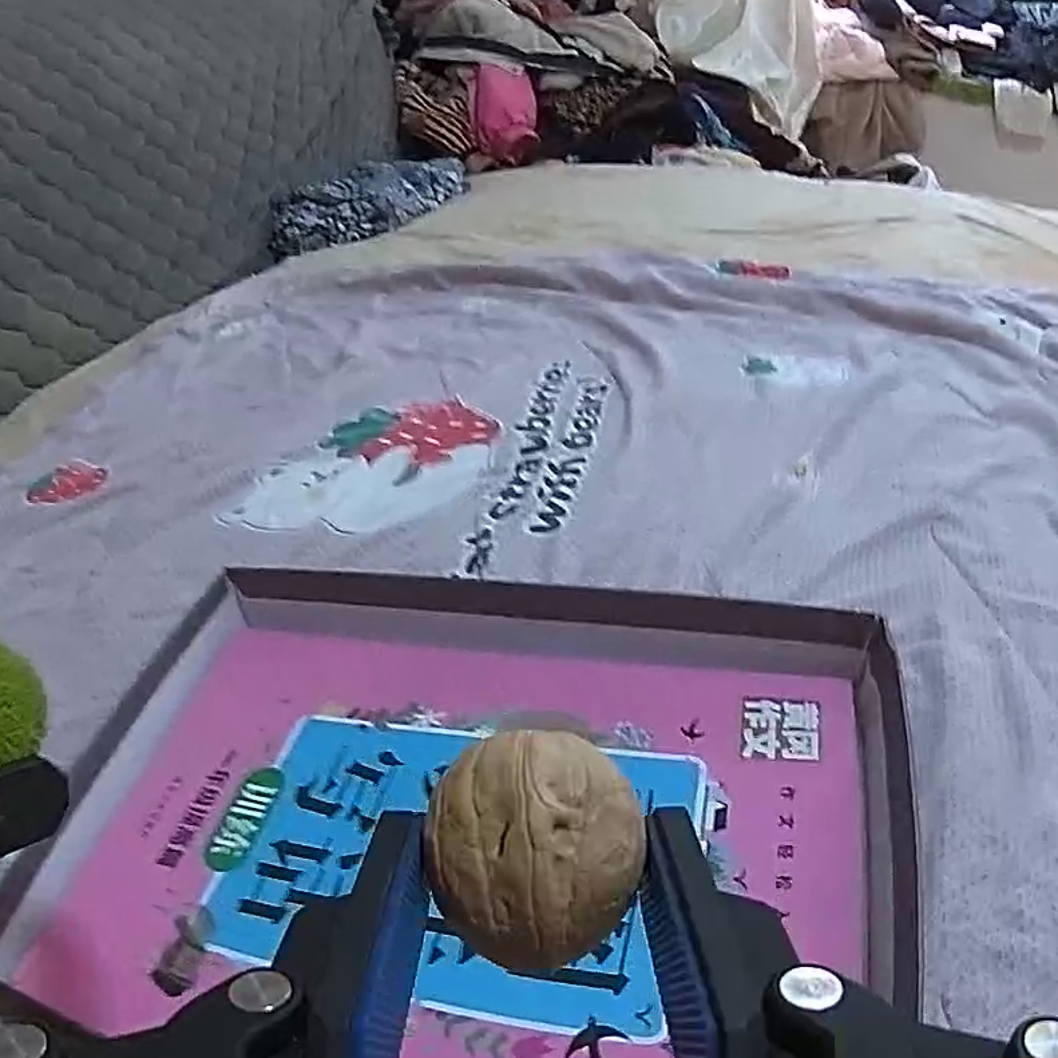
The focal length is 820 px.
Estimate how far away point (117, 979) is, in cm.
24.2
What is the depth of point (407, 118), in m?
1.45
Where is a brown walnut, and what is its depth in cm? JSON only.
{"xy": [534, 845], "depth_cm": 10.7}
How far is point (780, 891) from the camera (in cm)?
25.2
